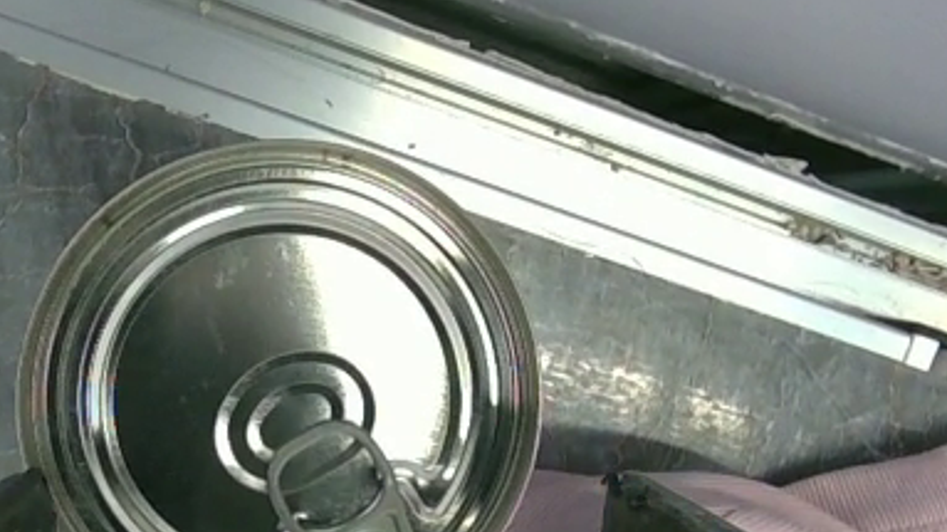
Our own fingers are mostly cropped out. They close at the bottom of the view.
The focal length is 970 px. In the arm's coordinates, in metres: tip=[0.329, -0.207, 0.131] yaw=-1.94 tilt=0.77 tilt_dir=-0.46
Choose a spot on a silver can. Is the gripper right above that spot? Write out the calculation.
Silver can: at (278, 382)
Where the gripper would land: (318, 491)
Gap right in the image ≈ -0.007 m
Gap up in the image ≈ 0.018 m
Image right, in the arm's axes = (cos(yaw), sin(yaw)) = (cos(-1.94), sin(-1.94)) = (-0.361, -0.933)
Image up, in the arm's axes = (-sin(yaw), cos(yaw)) = (0.933, -0.361)
Move = gap right × image right + gap up × image up = -0.007 × (-0.361, -0.933) + 0.018 × (0.933, -0.361) = (0.019, 0.000) m
Goal = tip + move = (0.329, -0.207) + (0.019, 0.000) = (0.348, -0.207) m
Distance to move = √(0.019² + 0.000²) = 0.019 m
Lined up (within 0.02 m)? 0.019 < 0.02, so yes
